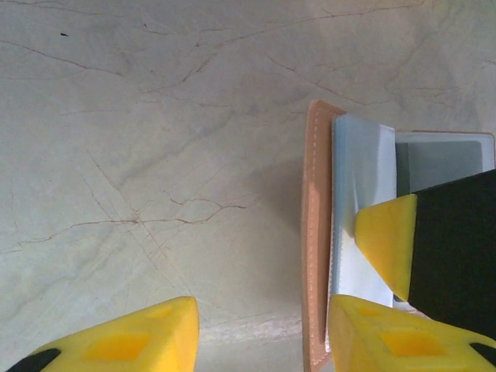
Query: Which way should you move, and how far in each direction, so you point directly at the grey card @ column 443, row 160, in m? Leave out the unit. Use signs: + is right and up.
Result: [+0.098, +0.011]
Query: What advance is still needed to bring the fingertips level with the pale pocket leaf @ column 360, row 181, in m? Leave out the unit.
Result: 0.056
Query: How far must I translate sideways so my jaws align with the pale pocket leaf @ column 360, row 181, in m? Leave out the unit. Count right as positive.
Result: +0.041
Query: How far should the end effector advance along its axis to be level with the grey card @ column 443, row 160, in m? Leave out the unit.
Result: 0.094
